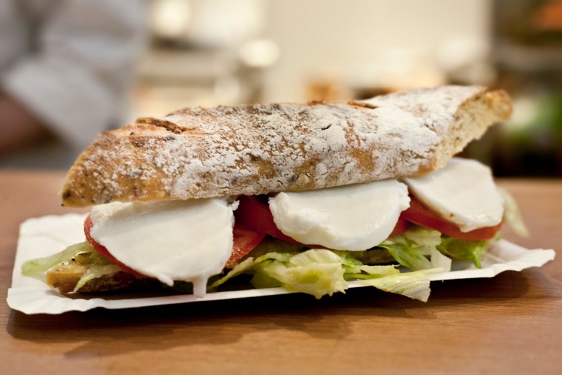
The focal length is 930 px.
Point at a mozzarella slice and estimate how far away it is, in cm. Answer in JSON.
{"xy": [168, 237], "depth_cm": 34.4}
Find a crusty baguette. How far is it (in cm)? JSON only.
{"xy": [279, 145], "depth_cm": 36.9}
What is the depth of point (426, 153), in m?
0.393
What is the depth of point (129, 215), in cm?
35.4
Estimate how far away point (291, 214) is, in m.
0.357
